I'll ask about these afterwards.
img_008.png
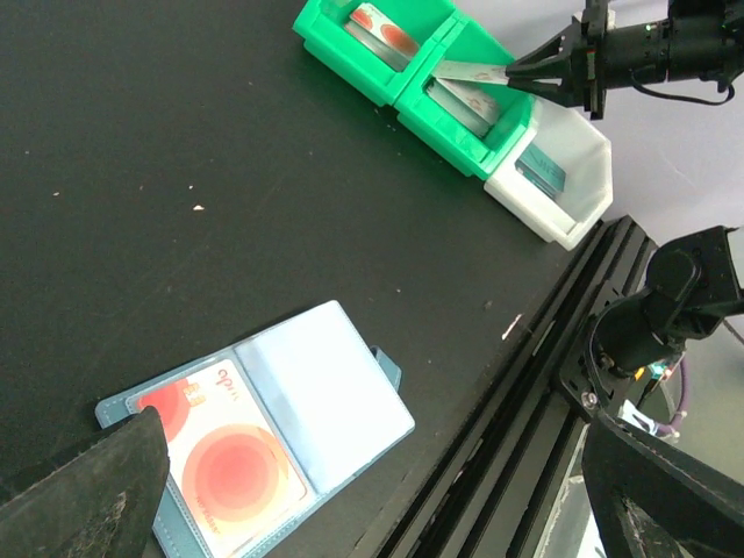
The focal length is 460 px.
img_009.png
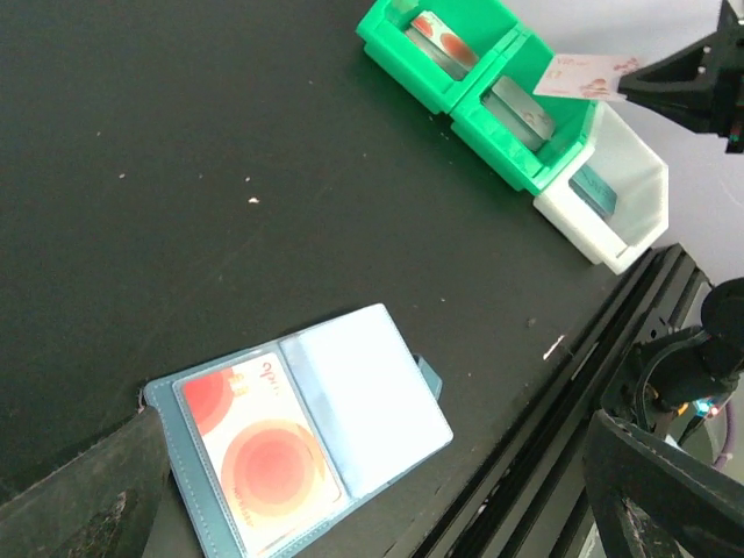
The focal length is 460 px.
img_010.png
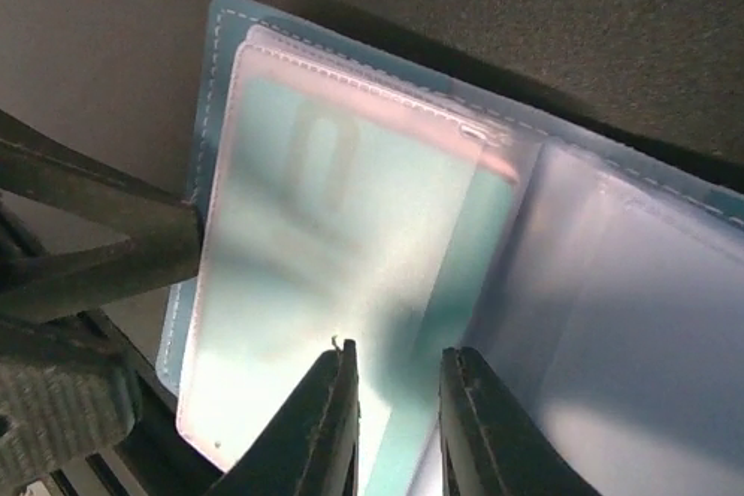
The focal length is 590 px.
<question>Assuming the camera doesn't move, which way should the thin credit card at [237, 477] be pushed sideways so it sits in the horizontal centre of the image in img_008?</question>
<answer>Right.</answer>
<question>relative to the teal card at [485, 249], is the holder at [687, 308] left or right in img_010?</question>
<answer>Right.</answer>
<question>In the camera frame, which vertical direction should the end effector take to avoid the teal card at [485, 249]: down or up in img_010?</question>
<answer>Down.</answer>
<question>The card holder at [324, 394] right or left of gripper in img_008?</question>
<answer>Left.</answer>
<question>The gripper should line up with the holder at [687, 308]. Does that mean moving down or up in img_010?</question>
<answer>Up.</answer>
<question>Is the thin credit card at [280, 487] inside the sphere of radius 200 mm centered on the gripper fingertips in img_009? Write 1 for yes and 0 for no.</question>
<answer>1</answer>
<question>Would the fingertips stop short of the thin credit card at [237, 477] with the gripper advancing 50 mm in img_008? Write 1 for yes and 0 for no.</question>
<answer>1</answer>
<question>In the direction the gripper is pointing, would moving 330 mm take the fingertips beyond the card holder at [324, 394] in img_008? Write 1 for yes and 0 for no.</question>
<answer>1</answer>
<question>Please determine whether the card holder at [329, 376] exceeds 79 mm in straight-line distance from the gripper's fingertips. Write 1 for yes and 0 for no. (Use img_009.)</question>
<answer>1</answer>
